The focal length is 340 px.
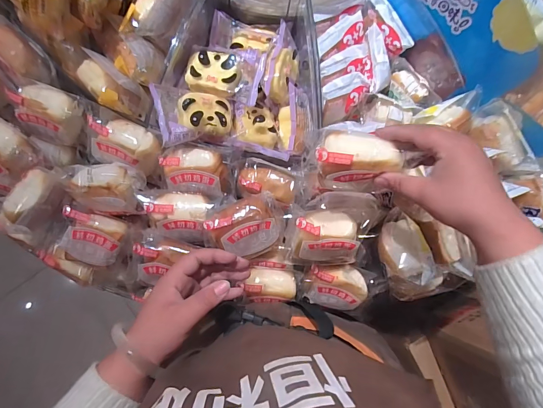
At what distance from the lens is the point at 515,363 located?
1.006 ft

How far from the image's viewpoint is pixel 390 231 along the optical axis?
1.586 feet

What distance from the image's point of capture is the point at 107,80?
466mm

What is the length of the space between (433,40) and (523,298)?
41.0 cm

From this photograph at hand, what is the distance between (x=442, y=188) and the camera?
319 mm

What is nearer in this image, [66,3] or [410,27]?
[66,3]

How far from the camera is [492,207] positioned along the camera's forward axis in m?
0.298

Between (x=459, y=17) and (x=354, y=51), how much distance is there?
14.8 centimetres

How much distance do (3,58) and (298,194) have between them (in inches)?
17.92

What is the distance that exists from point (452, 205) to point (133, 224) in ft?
1.455

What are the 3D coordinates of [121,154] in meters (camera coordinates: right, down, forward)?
(-0.212, -0.070, 0.480)

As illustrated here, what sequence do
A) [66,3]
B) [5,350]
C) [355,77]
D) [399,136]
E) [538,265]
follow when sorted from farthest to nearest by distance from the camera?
[5,350]
[355,77]
[66,3]
[399,136]
[538,265]

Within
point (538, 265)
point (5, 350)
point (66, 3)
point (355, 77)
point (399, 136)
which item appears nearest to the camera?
point (538, 265)

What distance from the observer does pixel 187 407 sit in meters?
0.241

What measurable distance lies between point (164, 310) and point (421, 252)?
338 millimetres

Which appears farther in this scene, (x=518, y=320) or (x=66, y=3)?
(x=66, y=3)

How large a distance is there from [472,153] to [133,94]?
42.1cm

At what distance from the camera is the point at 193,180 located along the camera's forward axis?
48.5 centimetres

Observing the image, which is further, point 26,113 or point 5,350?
point 5,350

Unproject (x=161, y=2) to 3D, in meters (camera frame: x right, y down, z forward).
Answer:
(-0.144, -0.262, 0.444)

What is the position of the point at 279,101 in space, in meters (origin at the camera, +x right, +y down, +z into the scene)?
(0.012, -0.157, 0.521)

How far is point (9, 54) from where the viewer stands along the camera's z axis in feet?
1.545

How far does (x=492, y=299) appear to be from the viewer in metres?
0.318
